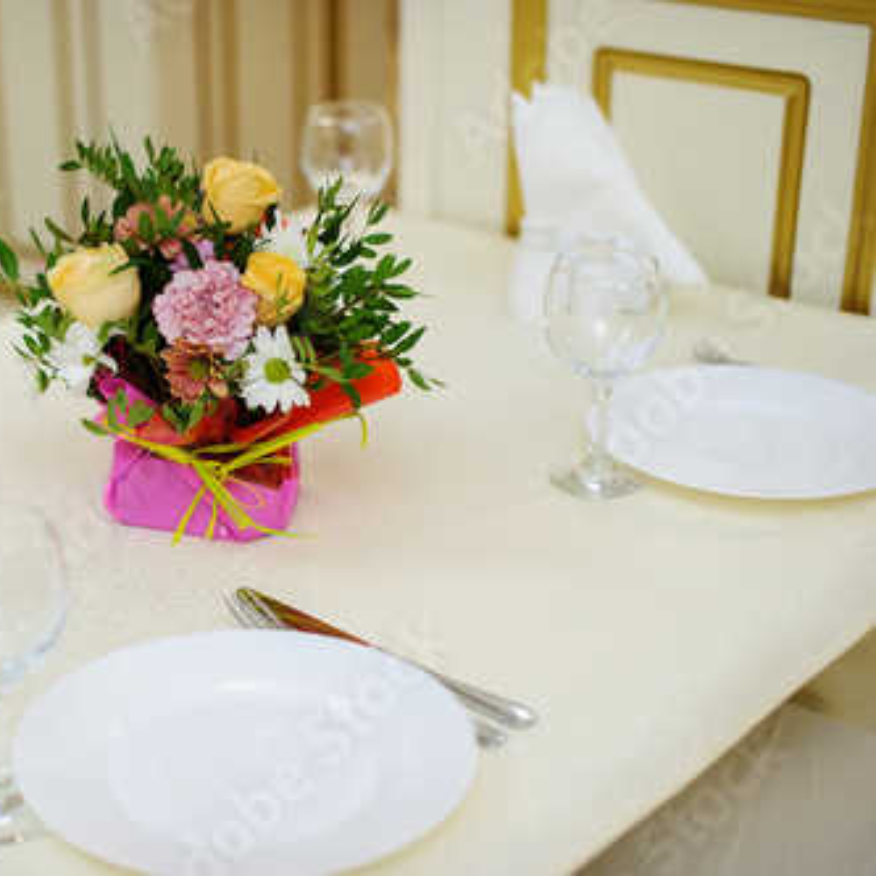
Q: camera to the flower arrangement distance pls
A. 0.29 meters B. 1.25 meters C. 2.61 meters D. 0.60 meters
A: B.
